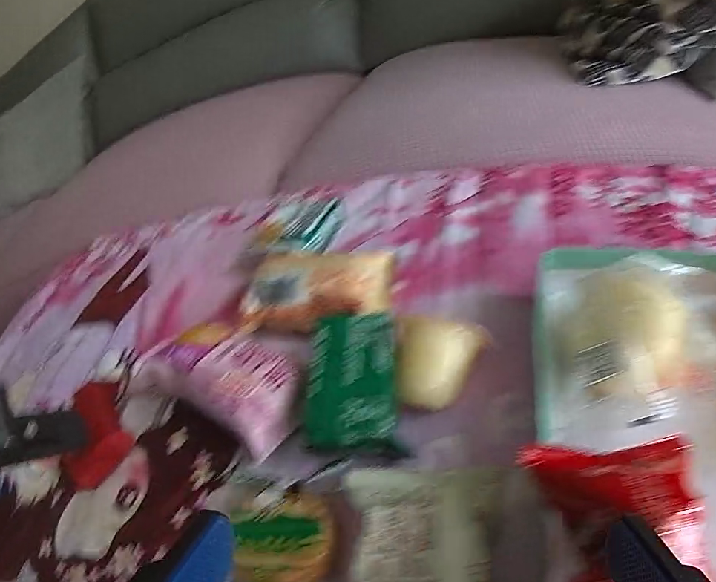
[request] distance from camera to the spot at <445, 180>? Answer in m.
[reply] Maybe 0.381 meters.
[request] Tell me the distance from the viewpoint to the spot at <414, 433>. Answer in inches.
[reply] About 8.1 inches from the camera.
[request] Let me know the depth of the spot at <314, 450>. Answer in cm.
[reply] Depth: 21.4 centimeters.
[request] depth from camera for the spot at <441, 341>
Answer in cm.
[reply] Somewhere near 20.3 centimeters.
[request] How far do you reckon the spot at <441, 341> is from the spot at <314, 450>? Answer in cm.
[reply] I get 8.2 centimeters.
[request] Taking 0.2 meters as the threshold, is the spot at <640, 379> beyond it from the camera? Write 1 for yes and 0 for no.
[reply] 0
